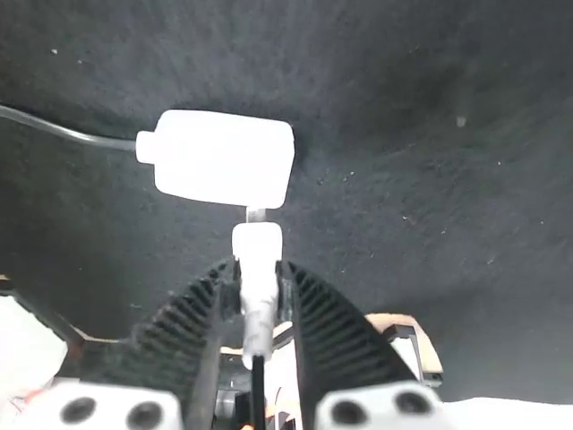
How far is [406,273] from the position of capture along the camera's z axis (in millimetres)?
215

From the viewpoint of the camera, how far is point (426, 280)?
0.716ft

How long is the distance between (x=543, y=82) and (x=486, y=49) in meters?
0.03

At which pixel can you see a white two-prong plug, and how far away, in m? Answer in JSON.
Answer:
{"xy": [257, 245], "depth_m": 0.132}

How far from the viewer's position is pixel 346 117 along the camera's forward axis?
155mm

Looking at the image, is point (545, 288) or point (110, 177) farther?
point (545, 288)

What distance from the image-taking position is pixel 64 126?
0.508 feet

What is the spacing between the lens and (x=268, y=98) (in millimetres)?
149

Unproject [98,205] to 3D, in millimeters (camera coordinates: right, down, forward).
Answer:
(-81, -2, 181)

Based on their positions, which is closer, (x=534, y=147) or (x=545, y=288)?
(x=534, y=147)

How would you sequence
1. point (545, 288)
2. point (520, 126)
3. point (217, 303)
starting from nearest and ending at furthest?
point (217, 303) < point (520, 126) < point (545, 288)

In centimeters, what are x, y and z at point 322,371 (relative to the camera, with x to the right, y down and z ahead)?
(0.9, 3.4, 8.5)

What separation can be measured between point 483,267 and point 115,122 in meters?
0.19

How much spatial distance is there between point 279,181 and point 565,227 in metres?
0.15

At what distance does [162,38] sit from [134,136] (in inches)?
1.61

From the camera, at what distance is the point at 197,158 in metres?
0.14

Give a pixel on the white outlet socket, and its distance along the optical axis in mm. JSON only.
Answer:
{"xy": [219, 165], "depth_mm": 143}

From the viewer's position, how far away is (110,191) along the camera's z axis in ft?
0.58

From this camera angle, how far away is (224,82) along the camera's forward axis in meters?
0.14
